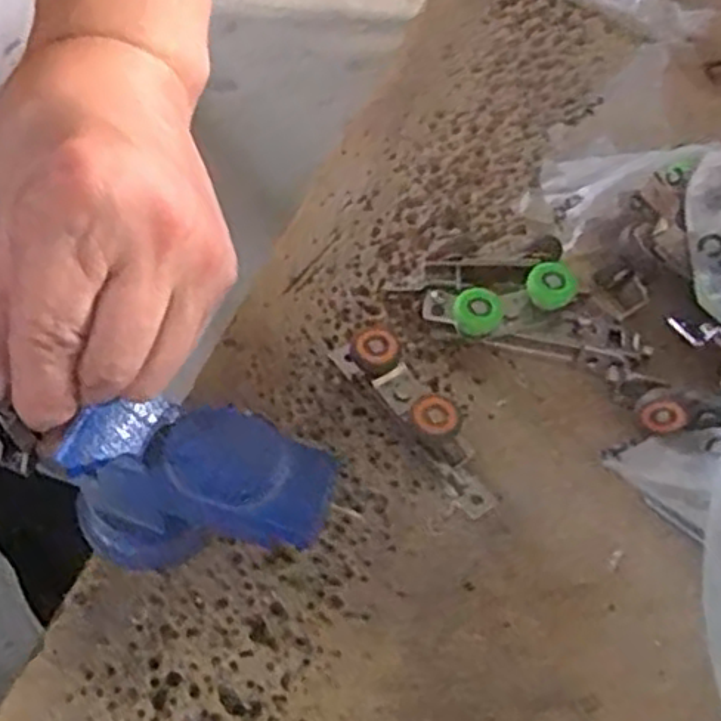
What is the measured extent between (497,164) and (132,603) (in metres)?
0.313

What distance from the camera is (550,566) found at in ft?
1.208

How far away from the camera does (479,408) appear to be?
41.1 cm

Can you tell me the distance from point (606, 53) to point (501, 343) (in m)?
0.242

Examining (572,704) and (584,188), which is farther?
(584,188)

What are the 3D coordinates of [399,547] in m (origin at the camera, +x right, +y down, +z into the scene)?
(0.016, 0.078, 0.367)

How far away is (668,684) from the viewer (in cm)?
34.5

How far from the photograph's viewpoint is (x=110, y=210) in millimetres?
235

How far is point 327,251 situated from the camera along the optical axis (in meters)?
0.452

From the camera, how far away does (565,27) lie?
1.902 feet

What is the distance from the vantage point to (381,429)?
0.396 m

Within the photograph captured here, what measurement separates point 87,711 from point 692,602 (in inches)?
9.44

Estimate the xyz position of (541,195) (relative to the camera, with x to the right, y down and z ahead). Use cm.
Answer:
(9.5, -8.7, 47.5)

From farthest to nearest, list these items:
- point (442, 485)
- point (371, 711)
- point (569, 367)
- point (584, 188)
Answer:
1. point (584, 188)
2. point (569, 367)
3. point (442, 485)
4. point (371, 711)

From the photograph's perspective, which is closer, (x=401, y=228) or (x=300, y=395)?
(x=300, y=395)

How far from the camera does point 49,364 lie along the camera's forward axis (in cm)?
25.1

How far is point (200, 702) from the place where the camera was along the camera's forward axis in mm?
324

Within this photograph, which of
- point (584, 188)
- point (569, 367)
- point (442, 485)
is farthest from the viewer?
point (584, 188)

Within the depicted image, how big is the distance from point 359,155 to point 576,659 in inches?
11.17

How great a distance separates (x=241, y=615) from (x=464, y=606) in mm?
90

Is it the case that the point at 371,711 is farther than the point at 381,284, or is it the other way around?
the point at 381,284

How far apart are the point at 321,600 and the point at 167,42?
0.715 feet

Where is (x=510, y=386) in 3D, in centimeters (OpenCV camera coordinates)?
(7.0, 1.2, 41.8)
